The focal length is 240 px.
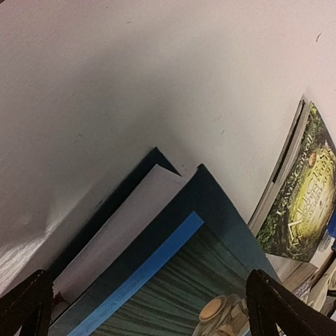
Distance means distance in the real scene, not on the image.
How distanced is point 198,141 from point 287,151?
0.356 ft

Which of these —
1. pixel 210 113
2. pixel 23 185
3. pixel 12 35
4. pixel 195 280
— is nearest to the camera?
pixel 12 35

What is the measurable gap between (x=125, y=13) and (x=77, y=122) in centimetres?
6.2

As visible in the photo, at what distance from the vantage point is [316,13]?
0.199m

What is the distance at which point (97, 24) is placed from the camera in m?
0.099

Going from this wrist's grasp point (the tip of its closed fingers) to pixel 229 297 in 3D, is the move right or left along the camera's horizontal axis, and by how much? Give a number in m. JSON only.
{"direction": "right", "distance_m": 0.051}

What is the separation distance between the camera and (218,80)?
14.5cm

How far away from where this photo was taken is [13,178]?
97 millimetres

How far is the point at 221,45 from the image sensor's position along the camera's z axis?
14.0cm

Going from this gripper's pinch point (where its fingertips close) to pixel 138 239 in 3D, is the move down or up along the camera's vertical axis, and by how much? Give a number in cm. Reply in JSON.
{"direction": "up", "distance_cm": 2.1}

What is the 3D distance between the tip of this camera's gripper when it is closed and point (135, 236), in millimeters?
23

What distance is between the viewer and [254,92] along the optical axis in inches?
6.51

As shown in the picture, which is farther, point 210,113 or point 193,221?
point 210,113

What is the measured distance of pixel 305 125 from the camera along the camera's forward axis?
0.647 ft

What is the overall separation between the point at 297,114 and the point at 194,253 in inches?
6.71

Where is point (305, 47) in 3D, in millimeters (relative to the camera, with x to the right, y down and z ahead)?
(141, -120, 194)

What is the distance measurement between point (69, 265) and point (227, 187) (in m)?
0.122

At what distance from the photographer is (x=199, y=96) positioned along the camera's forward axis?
0.461 ft

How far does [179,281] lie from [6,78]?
0.130 metres

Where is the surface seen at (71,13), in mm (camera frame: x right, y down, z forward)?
(-45, -74, 91)

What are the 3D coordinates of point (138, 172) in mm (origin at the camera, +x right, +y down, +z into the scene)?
(-16, 3, 132)

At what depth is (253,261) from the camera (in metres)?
0.154

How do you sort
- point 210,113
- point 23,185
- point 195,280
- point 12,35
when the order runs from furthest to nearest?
point 210,113 > point 195,280 > point 23,185 > point 12,35

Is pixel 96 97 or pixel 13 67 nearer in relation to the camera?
pixel 13 67

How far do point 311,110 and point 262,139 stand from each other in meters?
0.075

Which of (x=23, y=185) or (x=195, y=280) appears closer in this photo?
(x=23, y=185)

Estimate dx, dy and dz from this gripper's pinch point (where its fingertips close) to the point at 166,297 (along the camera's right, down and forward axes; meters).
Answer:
(0.006, 0.019, 0.019)
